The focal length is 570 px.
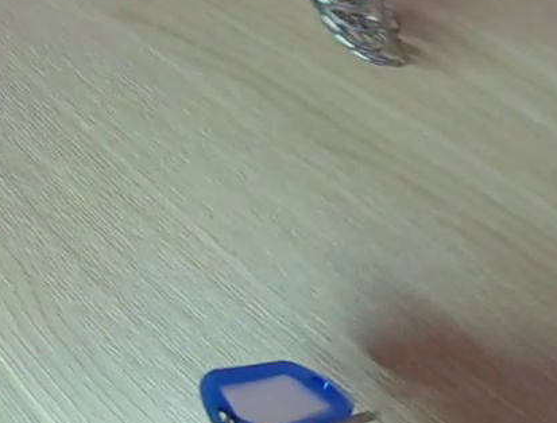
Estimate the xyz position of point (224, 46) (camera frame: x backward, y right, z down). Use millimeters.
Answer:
(-192, -18, -57)

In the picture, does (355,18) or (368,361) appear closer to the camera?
(368,361)

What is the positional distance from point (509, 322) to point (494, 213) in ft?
0.101

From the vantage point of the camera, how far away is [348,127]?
0.171 metres

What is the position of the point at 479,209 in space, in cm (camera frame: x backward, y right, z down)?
(-15.3, 5.7, 0.0)

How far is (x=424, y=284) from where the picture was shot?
0.153m

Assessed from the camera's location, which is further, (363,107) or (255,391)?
(363,107)

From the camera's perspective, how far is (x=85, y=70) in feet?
0.687

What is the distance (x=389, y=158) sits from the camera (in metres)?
0.165

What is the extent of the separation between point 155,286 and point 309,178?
5.9cm

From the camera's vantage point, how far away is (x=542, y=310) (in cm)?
14.1

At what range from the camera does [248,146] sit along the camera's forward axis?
0.590 ft

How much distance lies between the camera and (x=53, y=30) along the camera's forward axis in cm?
22.2

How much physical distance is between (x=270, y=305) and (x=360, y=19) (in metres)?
0.093

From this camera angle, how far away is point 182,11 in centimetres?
20.1

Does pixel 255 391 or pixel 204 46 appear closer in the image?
pixel 255 391

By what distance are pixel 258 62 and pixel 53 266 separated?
0.102 m

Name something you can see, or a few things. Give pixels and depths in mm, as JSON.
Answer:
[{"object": "blue-tagged key", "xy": [277, 399], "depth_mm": 118}]
